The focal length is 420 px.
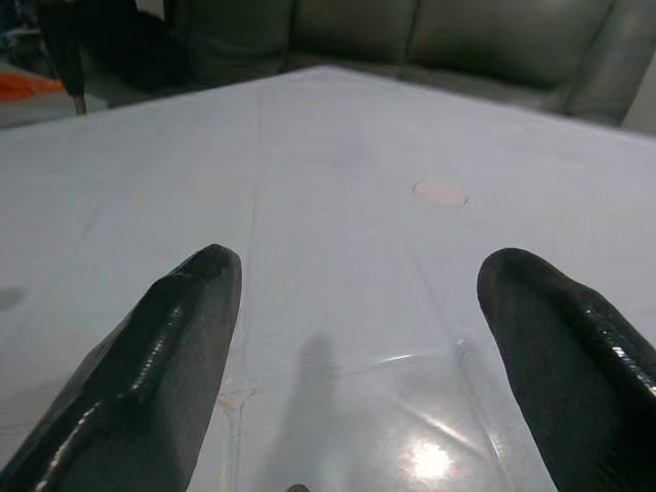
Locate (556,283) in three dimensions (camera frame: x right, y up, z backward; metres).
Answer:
(0.043, -0.008, -0.078)

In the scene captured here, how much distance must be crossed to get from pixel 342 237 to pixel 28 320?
189mm

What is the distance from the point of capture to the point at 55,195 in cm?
30.7

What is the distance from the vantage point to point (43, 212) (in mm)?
288

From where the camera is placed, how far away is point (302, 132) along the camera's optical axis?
1.561 feet

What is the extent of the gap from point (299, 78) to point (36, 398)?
0.77m

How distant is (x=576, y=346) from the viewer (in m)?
0.07

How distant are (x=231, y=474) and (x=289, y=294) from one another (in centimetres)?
10.4

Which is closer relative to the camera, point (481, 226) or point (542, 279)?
point (542, 279)

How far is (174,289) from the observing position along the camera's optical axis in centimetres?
7.2

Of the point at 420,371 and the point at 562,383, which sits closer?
the point at 562,383

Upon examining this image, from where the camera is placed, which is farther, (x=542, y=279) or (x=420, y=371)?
(x=420, y=371)

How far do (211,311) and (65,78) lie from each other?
3.741 ft

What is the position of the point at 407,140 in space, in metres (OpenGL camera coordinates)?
(0.093, 0.115, -0.486)

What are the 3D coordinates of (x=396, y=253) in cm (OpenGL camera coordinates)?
(4.7, -0.9, -28.6)

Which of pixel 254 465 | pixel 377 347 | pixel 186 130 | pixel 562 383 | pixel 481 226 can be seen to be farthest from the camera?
pixel 186 130

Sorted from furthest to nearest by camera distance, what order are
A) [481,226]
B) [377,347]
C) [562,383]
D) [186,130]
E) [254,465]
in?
[186,130] > [481,226] > [377,347] > [254,465] > [562,383]

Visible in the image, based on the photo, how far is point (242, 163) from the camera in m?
0.39

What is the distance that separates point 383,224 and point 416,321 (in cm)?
10.3

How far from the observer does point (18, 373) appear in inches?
7.18

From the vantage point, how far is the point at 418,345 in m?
0.22

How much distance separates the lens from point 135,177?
13.53 inches

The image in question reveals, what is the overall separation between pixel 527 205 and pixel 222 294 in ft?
1.15
